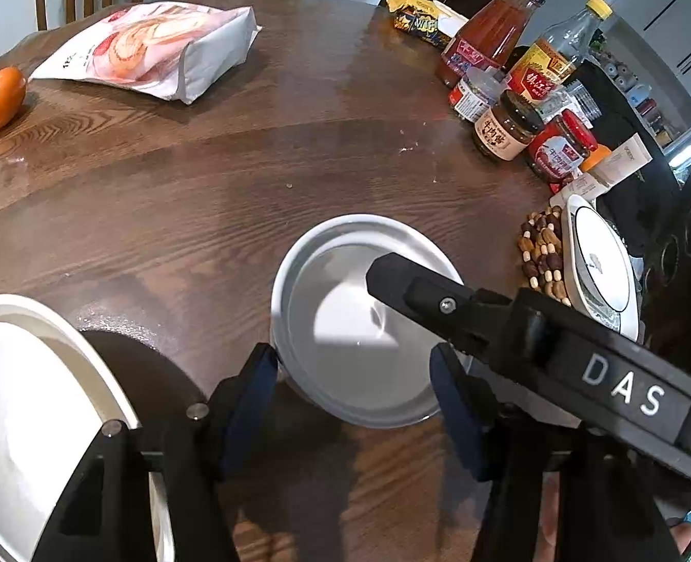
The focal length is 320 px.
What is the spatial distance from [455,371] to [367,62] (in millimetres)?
327

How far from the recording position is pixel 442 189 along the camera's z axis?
9.55 inches

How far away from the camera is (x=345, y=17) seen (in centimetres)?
32.3

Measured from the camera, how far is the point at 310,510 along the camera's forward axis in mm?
128

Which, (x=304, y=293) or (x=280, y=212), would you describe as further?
(x=280, y=212)

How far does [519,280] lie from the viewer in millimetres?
238

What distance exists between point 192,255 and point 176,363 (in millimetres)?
58

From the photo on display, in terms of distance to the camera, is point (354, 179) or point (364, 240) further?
point (354, 179)

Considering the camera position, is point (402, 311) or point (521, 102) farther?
point (521, 102)

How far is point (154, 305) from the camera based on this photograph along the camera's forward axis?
13.9 centimetres

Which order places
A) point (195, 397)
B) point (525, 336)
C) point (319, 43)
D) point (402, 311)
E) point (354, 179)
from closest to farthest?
point (525, 336) → point (402, 311) → point (195, 397) → point (354, 179) → point (319, 43)

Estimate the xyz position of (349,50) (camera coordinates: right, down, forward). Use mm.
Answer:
(2, -257, 284)

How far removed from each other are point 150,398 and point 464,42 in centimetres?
42.3

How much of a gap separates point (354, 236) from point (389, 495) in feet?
0.46

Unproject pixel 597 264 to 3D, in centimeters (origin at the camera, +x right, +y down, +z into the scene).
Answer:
(22.6, -1.2, 21.7)

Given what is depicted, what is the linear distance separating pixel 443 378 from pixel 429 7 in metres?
0.50

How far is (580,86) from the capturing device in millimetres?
307

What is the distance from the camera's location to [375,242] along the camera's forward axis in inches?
5.30

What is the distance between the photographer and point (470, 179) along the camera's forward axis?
263mm

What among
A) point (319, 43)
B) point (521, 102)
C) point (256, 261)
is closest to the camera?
point (256, 261)

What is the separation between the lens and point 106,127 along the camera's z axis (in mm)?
158

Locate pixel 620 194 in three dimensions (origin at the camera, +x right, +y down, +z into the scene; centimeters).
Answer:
(46.8, -14.3, 36.8)

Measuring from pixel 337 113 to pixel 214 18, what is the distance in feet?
0.43
